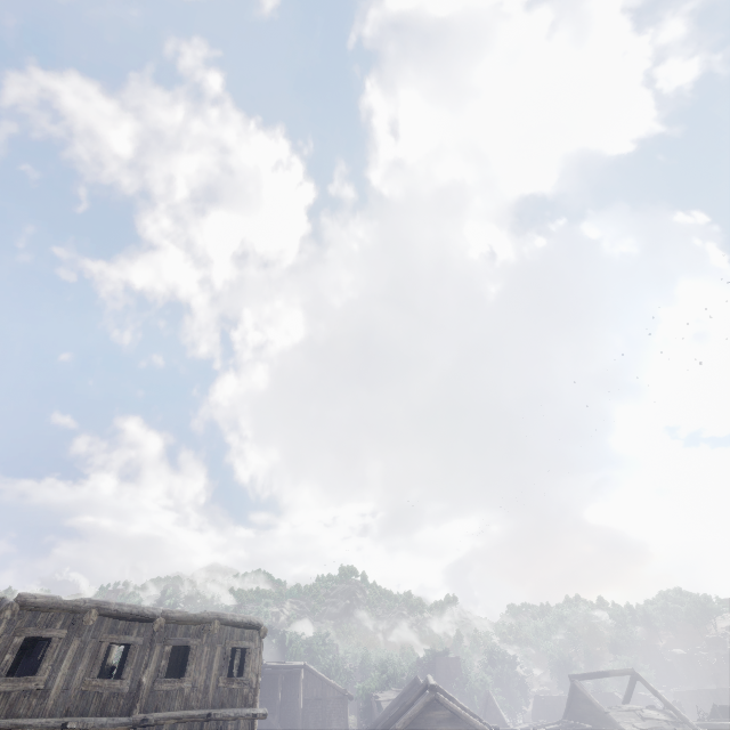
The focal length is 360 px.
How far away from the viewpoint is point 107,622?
12398mm

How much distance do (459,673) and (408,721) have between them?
53097mm

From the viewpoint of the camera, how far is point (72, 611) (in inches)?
467

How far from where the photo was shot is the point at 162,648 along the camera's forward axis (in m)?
13.0

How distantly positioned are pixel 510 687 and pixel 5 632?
82.5m

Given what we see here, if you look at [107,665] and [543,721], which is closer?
[107,665]

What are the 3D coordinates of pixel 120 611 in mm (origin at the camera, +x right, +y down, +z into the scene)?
(-8515, 8594, 12703)

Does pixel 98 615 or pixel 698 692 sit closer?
pixel 98 615

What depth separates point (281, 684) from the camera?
3962 centimetres

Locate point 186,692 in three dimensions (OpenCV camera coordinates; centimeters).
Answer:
(-629, 1155, 1285)

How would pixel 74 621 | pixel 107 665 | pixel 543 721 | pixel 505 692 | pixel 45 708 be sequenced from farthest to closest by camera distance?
1. pixel 505 692
2. pixel 543 721
3. pixel 107 665
4. pixel 74 621
5. pixel 45 708

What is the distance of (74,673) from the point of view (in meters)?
11.2

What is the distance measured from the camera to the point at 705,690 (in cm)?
5088

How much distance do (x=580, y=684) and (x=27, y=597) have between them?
116ft

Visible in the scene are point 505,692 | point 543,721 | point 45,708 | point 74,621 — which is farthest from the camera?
point 505,692

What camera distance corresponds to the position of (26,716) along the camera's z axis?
10125mm

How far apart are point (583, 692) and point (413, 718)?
53.8 ft

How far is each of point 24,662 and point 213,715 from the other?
9.01 metres

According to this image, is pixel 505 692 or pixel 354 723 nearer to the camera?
pixel 354 723

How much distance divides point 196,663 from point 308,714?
37.7 metres

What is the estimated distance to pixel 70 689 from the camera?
1098cm

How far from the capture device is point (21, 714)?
10078 millimetres

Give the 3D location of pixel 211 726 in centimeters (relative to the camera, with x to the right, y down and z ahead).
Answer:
(-540, 1270, 1284)
